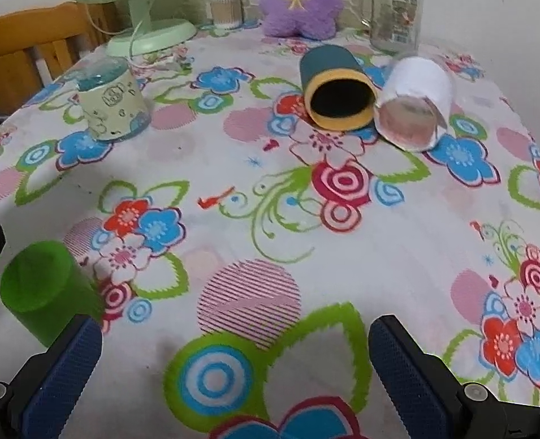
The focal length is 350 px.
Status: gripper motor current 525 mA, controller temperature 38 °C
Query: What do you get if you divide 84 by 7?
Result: Dividing 84 by 7 gives 12.
Query: Give the 3D distance separating the white cup seen at (415, 107) and the pale mug seen at (113, 107). Say it as you would aloud.
Result: twenty-six centimetres
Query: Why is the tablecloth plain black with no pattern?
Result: The tablecloth isn't plain black; it is white with a colourful floral pattern.
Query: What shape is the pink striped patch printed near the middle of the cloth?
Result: The pink striped patch is roughly round, like an oval.
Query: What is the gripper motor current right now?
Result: 525 mA
Query: What is the distance between the camera and the white cup seen at (415, 107)? Say it as you would aloud.
Result: twenty-six centimetres
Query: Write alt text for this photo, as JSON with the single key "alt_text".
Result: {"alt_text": "A robot gripper's view of several cups on a table covered with a colourful floral cloth."}
